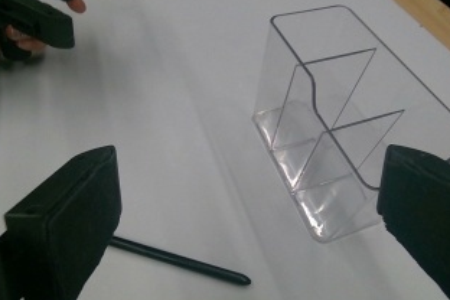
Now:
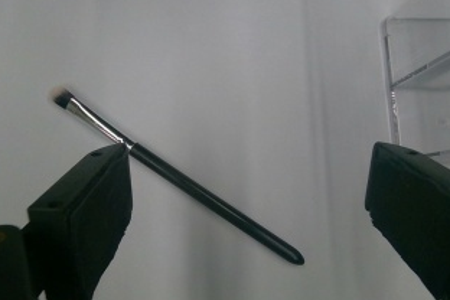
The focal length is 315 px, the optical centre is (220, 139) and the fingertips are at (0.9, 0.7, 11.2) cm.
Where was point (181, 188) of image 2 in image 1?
[148, 256]
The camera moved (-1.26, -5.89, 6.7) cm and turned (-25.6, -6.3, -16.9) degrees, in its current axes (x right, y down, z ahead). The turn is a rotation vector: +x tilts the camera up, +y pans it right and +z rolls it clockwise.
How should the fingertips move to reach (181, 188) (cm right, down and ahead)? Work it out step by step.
Match in image 1: (148, 256)
Lens distortion: small
Corrected for the turn = (148, 256) rotated by (25.6, 6.3, 16.9) degrees = (178, 92)
Disparity in y = 92 - 188 = -96 px
Pixels from centre = 92 - 139 = -47 px
Depth = (focal length * move down - pixels from centre * move ahead) / disparity = (315 * (-5.89) - (-47) * 6.7) / (-96) = (-1855.35 - (-314.9)) / (-96) = -1540.45 / (-96) = 16.0 cm
Right of the camera = (x - centre x) * depth / focal length = (181 - 220) * 16.0 / 315 = -2.0 cm
Down from the camera = (y - centre y) * depth / focal length = (188 - 139) * 16.0 / 315 = 2.5 cm
From the fingertips = (right, down, depth) - fingertips = (-2.0, 2.5, 16.0) - (0.9, 0.7, 11.2) = (-2.9, 1.8, 4.8) cm
Between the fingers? no
